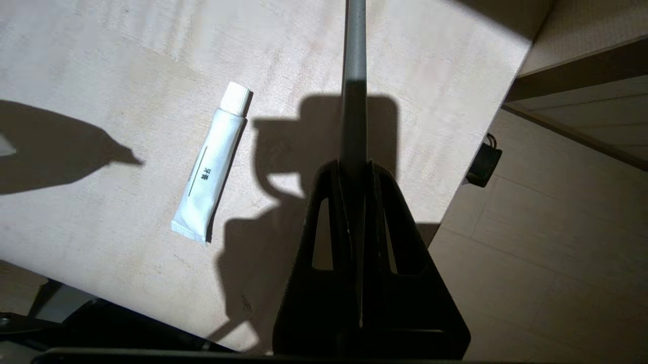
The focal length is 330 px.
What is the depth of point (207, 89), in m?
0.145
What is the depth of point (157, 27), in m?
0.141
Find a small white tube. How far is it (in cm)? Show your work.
Location: (212, 167)
Endpoints: (188, 238), (241, 85)
Apparent size = √((241 − 188)² + (238 − 85)²) = 162 px
True size ≈ 7.3 cm
Depth = focal length × true size / apparent size = 330 × 7.3 / 162 = 14.9 cm
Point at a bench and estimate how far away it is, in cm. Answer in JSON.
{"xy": [101, 51], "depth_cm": 14.1}
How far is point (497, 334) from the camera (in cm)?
99.9
